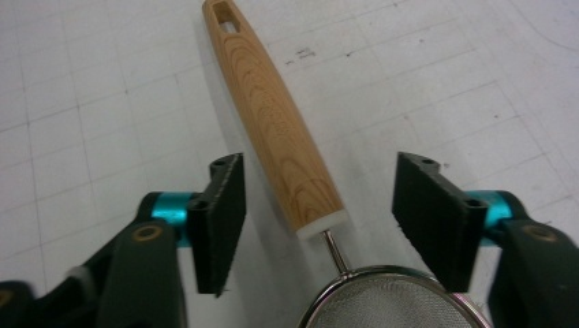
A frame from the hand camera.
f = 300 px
Input: Estimate the camera's range to the strainer located at 294,149.
Output: 110 mm
Input: If you measured straight from the spot at 545,81 to the strainer located at 294,149 with a ruler, what would you get?
Output: 127 mm
Input: what's the real distance the spot at 458,36 to the spot at 520,101
Output: 43 mm
Input: I want to know how far the spot at 515,166 is from the camera.
Output: 127 mm
Input: Tell me the distance from the viewpoint to the spot at 545,81.
Output: 139 mm
Input: camera to the spot at 185,126 distance pls
Output: 135 mm
Input: Find the depth of the spot at 458,36.
Output: 147 mm
Input: Tell me the distance between the camera and the spot at 64,22.
Output: 154 mm
